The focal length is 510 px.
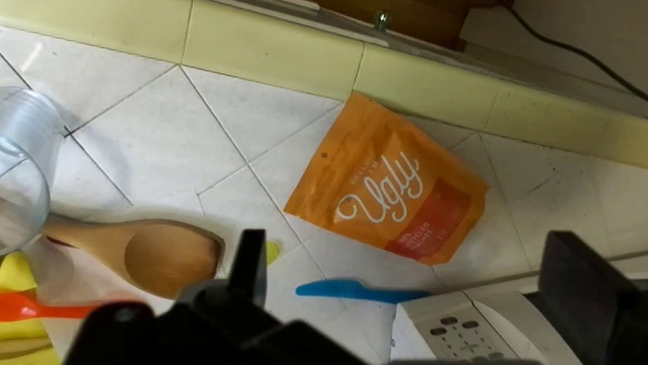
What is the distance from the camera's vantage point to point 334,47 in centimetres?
45.6

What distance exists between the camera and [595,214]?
2.071ft

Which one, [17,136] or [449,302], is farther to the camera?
[449,302]

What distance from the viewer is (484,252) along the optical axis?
0.606m

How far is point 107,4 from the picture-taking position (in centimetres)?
39.1

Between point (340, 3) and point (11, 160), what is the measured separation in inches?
42.33

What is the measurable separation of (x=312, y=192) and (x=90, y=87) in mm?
218

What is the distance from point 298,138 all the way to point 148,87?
0.141 metres

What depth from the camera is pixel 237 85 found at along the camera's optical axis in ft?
1.464

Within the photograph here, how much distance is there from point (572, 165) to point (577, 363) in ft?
0.740

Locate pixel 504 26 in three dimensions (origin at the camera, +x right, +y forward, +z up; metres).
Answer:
(0.441, 1.288, 0.381)

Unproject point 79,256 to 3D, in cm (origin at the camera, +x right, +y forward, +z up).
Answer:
(-22.1, 45.3, -6.7)

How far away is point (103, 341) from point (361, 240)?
442 mm

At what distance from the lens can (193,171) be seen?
46.7cm

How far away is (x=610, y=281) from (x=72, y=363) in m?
0.122

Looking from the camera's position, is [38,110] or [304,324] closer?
[304,324]

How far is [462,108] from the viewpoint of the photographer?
51.8 centimetres

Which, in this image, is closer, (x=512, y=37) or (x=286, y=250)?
(x=286, y=250)

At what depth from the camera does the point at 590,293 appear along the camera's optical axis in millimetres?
135

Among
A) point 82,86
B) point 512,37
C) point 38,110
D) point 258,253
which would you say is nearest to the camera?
point 258,253

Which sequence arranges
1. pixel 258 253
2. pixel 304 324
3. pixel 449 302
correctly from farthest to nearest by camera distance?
pixel 449 302
pixel 258 253
pixel 304 324

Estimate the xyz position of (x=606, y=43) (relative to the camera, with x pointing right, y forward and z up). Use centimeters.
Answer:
(59.9, 112.3, 29.6)

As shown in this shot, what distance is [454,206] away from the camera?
513 millimetres
